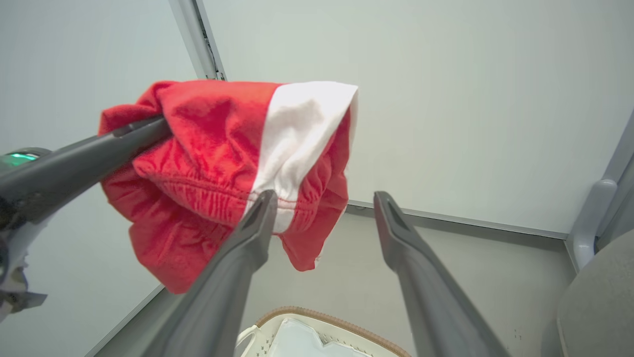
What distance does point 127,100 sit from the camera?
51.0cm

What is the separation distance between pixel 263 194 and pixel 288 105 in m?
0.040

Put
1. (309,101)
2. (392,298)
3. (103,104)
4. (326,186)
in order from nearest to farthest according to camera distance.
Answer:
(309,101), (326,186), (103,104), (392,298)

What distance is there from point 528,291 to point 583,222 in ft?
0.643

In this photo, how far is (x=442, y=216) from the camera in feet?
2.232

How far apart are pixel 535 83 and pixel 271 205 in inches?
23.05

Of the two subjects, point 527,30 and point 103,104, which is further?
point 103,104

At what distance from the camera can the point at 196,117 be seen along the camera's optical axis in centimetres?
11.6

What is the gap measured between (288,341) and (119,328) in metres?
0.423

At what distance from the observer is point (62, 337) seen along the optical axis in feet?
1.462

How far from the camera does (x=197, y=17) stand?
2.070 feet

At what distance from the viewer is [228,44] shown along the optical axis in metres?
0.688

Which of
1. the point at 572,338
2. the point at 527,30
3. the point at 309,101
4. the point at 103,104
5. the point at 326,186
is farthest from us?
the point at 103,104

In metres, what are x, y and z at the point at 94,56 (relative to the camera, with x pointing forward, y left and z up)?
(0.447, 0.426, 0.233)

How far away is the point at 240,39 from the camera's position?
0.662 meters

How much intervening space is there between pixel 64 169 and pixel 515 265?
0.811 meters

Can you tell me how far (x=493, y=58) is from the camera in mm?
456

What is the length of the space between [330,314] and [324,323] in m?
0.167

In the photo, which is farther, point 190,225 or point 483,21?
point 483,21

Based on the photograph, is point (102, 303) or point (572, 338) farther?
point (102, 303)

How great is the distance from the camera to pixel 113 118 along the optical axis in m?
0.121

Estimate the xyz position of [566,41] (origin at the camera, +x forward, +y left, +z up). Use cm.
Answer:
(39.6, -43.3, 23.6)

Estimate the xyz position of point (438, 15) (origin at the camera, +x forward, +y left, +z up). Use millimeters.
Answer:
(458, -233, 311)
